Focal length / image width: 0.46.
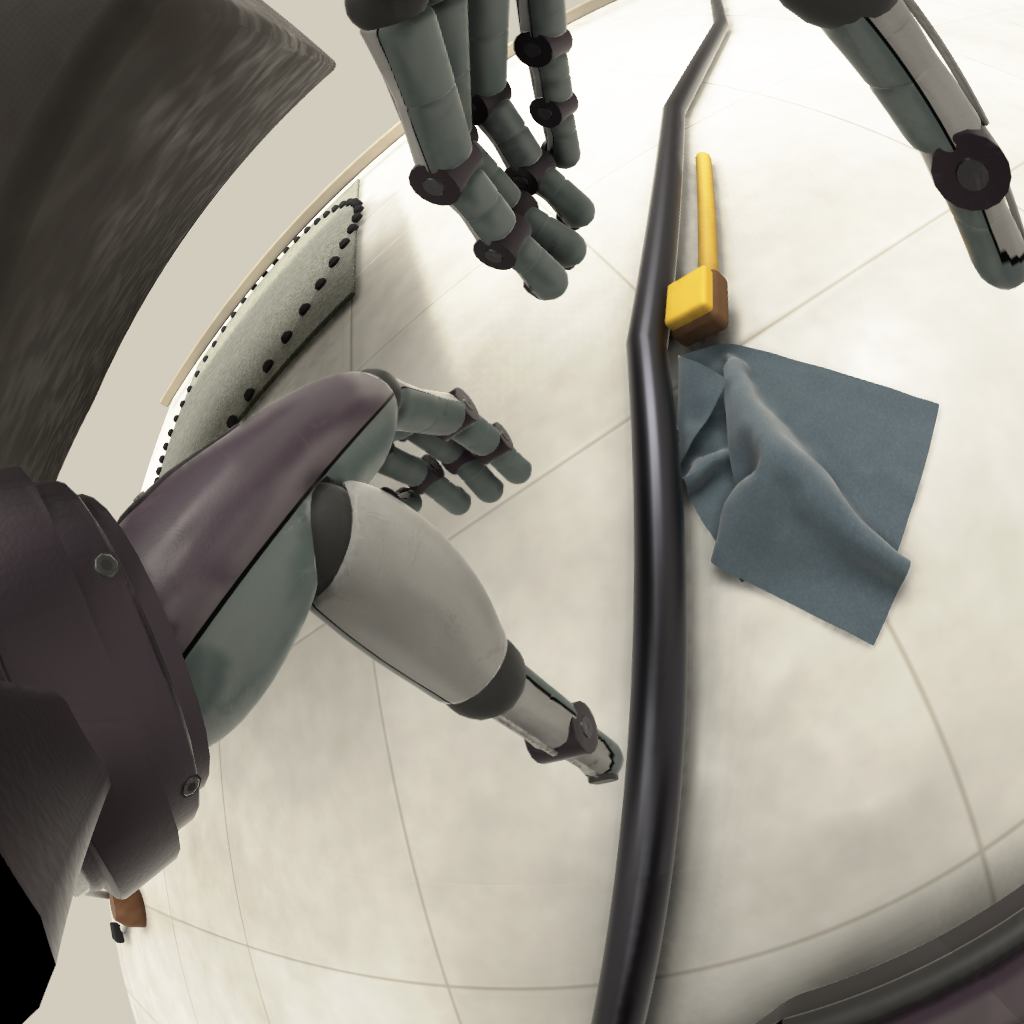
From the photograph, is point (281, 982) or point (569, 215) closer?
point (569, 215)

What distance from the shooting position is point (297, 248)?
1.579 m

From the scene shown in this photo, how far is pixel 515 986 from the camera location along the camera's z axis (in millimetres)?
231

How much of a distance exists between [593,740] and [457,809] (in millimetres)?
267

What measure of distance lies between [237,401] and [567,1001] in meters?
1.320

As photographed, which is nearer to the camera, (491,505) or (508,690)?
(508,690)

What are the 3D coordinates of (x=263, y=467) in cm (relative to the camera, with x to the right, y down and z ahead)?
(-4.2, -0.7, 7.2)

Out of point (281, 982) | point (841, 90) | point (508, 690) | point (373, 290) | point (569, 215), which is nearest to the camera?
point (508, 690)

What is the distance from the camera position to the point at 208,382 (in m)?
1.524

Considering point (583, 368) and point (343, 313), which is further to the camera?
point (343, 313)

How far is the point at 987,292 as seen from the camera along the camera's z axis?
21.2 cm

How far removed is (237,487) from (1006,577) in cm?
35.5

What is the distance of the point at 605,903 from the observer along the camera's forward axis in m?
0.235

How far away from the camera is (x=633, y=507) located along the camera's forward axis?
1.133 feet

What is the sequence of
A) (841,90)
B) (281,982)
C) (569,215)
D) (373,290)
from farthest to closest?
(373,290)
(841,90)
(281,982)
(569,215)

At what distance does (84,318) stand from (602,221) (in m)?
0.607

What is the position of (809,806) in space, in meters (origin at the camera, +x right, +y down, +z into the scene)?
(0.171, 0.169, 0.198)

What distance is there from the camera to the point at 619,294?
440 mm

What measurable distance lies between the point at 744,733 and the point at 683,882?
0.104 m

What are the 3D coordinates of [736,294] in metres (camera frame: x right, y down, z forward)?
(0.199, -0.193, 0.358)

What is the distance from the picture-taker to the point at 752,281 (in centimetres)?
35.3

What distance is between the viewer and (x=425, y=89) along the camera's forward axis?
0.243 ft

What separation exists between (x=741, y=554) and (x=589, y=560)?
0.116 meters
